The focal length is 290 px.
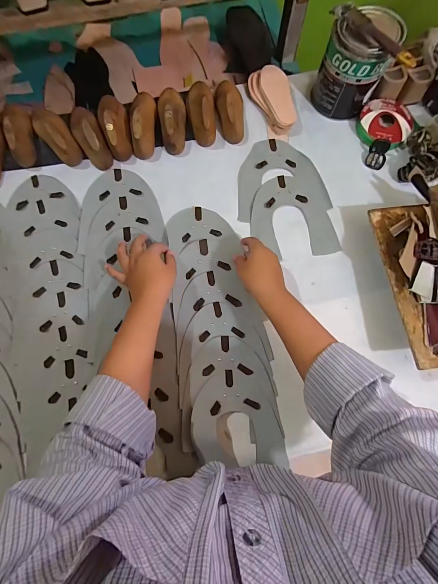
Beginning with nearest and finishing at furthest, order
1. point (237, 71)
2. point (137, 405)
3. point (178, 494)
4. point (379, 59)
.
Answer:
point (178, 494), point (137, 405), point (379, 59), point (237, 71)

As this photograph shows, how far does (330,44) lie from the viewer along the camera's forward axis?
0.478 m

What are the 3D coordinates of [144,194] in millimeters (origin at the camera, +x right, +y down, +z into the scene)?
(-136, -178, 527)

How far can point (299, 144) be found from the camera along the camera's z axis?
1.840 feet

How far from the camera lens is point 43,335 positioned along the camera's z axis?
47.3 centimetres

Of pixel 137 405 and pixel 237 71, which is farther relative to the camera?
pixel 237 71

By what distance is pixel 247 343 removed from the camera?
1.539ft

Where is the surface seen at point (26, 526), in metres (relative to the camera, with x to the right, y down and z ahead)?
(-0.137, 0.167, 0.204)

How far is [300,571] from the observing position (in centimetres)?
18.3

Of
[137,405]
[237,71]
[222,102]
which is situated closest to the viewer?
[137,405]

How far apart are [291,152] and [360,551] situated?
1.848 feet

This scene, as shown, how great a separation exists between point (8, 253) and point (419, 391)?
28.67 inches

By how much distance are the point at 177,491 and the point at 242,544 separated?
6.0 centimetres

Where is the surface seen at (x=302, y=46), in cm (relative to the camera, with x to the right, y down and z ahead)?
(30.9, -91.2, 106.4)

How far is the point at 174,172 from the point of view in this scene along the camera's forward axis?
0.542m

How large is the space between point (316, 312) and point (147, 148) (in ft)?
1.393

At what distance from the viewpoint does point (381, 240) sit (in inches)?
17.83

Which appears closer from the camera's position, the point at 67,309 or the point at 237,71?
the point at 67,309

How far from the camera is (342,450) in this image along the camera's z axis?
312mm

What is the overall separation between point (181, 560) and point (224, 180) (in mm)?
521

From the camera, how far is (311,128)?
568mm

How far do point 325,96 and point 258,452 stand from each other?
2.065 ft
